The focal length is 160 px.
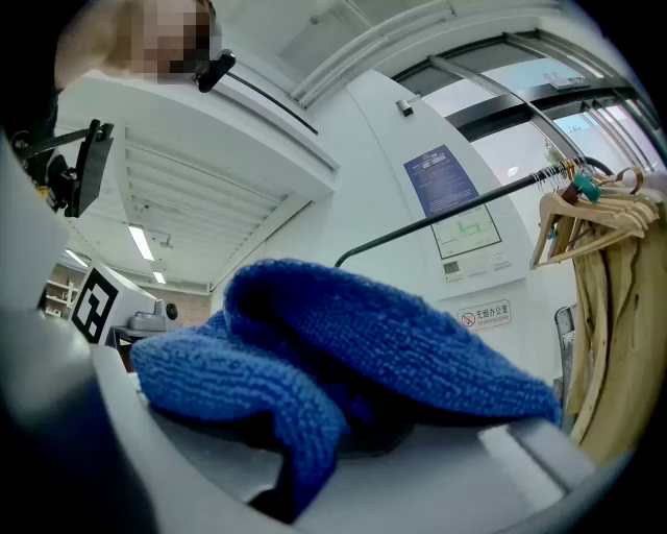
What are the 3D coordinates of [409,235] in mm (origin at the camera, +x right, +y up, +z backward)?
(420, 172, -829)

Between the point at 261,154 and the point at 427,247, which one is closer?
the point at 427,247

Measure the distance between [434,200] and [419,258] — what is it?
0.32 meters

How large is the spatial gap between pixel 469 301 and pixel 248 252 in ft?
8.72

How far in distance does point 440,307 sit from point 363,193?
90.7cm

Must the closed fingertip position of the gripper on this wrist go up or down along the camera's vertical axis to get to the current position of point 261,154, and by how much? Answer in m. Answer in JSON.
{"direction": "up", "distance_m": 0.817}

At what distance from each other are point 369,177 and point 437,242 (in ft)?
2.34

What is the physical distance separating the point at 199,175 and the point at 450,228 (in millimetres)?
2020

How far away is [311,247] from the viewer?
139.7 cm

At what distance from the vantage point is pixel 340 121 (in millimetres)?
1489

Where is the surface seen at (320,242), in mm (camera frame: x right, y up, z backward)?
(-117, 198, -1321)

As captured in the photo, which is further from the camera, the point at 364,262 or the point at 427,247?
the point at 364,262

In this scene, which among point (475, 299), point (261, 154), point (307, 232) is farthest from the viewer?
point (307, 232)

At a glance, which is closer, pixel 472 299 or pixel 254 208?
pixel 472 299

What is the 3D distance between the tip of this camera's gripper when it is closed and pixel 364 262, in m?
0.93

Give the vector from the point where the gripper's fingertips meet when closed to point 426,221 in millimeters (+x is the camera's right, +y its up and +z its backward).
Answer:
(268, 178, -294)

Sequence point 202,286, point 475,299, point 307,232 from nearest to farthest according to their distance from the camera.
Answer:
point 475,299 → point 307,232 → point 202,286

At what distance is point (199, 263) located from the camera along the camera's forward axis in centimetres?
283.3

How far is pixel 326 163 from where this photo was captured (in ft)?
4.29

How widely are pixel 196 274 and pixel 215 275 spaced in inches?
20.30

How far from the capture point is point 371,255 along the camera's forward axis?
0.98 m

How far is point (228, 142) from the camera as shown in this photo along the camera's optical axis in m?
0.75

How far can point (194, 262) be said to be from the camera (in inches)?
108.02

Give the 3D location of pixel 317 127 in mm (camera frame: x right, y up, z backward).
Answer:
(-244, 1986, -1835)

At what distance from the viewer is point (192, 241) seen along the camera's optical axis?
6.790 ft

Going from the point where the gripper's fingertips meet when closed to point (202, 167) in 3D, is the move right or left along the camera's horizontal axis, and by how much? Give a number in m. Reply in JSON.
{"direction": "left", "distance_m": 1.189}

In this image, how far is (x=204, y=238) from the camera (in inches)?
81.82
